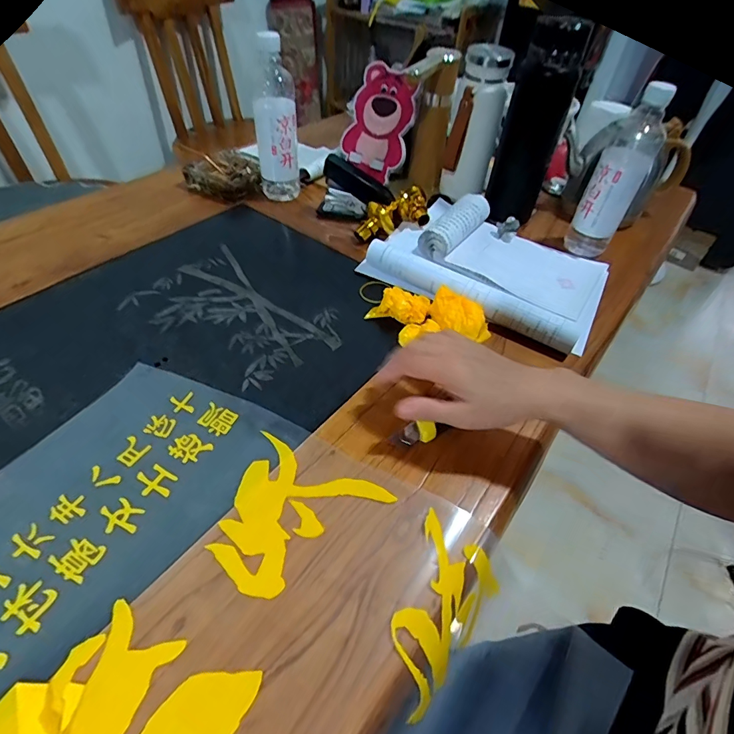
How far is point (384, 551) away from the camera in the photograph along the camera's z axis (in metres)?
0.340

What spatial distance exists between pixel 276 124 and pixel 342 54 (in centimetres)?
177.4

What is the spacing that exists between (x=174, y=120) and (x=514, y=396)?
5.501 feet

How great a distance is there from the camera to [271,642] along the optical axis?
297 mm

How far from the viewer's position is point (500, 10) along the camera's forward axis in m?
1.664

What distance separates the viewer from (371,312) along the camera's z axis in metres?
0.538

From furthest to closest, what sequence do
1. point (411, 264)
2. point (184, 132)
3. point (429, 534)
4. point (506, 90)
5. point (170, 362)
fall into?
point (184, 132), point (506, 90), point (411, 264), point (170, 362), point (429, 534)

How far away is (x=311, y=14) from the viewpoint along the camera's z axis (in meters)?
1.655

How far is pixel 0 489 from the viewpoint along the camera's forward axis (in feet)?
1.199

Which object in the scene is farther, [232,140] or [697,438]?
[232,140]

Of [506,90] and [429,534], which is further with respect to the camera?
[506,90]

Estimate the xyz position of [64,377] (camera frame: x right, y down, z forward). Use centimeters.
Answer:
(-32.5, 1.2, 45.5)

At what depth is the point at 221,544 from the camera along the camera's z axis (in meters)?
0.337

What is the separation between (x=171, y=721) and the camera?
0.872ft

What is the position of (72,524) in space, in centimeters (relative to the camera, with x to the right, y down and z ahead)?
(-24.2, 12.9, 34.7)

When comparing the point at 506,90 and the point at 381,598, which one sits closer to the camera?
the point at 381,598

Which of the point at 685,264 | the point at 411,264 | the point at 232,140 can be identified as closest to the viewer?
the point at 411,264

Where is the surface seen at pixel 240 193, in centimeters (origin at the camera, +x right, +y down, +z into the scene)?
(-21.4, -29.3, 71.6)

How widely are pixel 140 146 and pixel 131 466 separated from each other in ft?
5.025

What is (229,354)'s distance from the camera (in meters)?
0.493

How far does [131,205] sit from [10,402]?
15.97 inches

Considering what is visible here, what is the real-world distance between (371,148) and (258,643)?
0.742 meters

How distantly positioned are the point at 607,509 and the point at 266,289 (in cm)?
102.3
